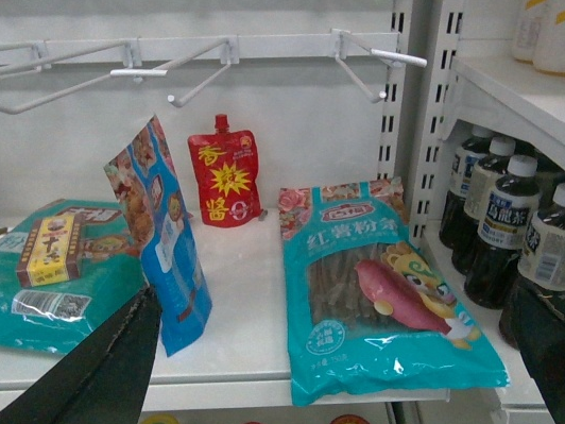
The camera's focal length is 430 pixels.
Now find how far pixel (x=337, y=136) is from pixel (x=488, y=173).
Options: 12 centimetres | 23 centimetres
23 centimetres
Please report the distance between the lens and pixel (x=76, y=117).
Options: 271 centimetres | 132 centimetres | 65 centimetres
65 centimetres
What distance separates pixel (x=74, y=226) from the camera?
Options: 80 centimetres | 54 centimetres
54 centimetres
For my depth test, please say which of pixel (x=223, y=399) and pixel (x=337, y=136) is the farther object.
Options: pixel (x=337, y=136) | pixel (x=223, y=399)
pixel (x=337, y=136)
